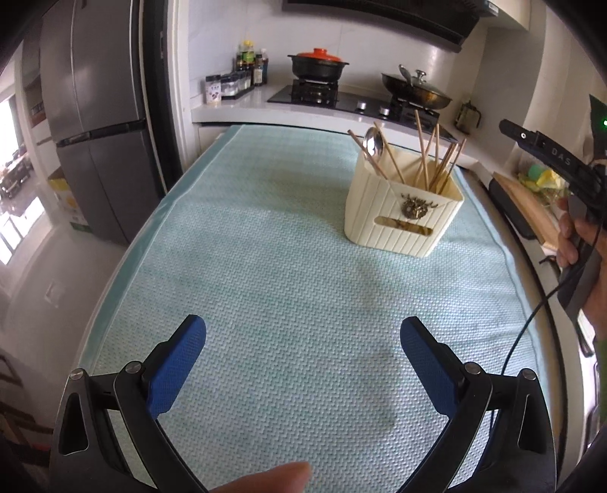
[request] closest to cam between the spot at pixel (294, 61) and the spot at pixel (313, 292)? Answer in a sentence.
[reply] Between the spot at pixel (294, 61) and the spot at pixel (313, 292), the one closer to the camera is the spot at pixel (313, 292).
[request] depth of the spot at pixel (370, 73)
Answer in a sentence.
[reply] Relative to the camera, the spot at pixel (370, 73) sits at a depth of 90.3 centimeters.
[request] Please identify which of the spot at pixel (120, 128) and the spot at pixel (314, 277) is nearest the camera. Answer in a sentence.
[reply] The nearer to the camera, of the spot at pixel (120, 128) and the spot at pixel (314, 277), is the spot at pixel (314, 277).
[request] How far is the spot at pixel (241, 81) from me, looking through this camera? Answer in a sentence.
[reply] Looking through the camera, the spot at pixel (241, 81) is about 73.8 centimeters away.
